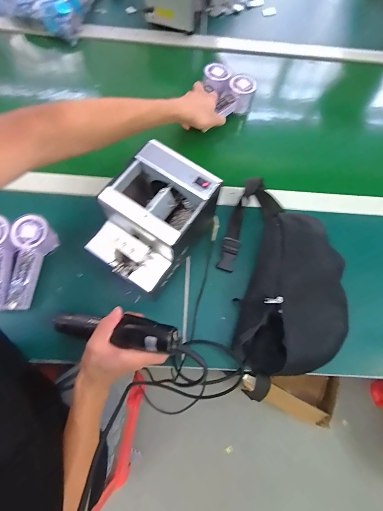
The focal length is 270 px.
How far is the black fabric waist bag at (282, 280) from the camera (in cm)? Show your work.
Opposite edges: (260, 178), (297, 375)
True size ≈ 33.2 cm
Apparent size = √((297 - 260)² + (375 - 178)²) = 200 px
Distance from the camera = focal length × true size / apparent size = 270 × 33.2 / 200 = 44.8 cm
